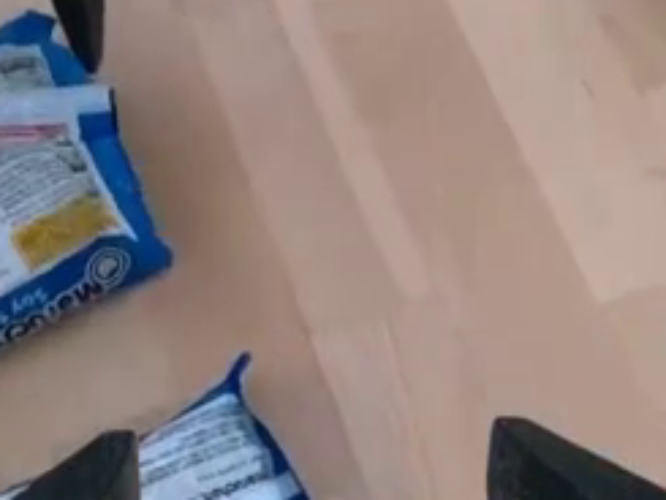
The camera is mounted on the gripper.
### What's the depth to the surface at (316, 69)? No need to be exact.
34 centimetres

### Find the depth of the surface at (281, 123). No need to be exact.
33 centimetres

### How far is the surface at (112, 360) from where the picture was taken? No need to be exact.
30 centimetres

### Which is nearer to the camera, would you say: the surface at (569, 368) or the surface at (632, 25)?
the surface at (569, 368)

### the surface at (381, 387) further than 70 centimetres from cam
no

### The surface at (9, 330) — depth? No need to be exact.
27 centimetres

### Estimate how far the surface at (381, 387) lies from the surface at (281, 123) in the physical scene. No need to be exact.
10 centimetres

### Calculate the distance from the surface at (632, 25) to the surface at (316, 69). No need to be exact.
12 centimetres

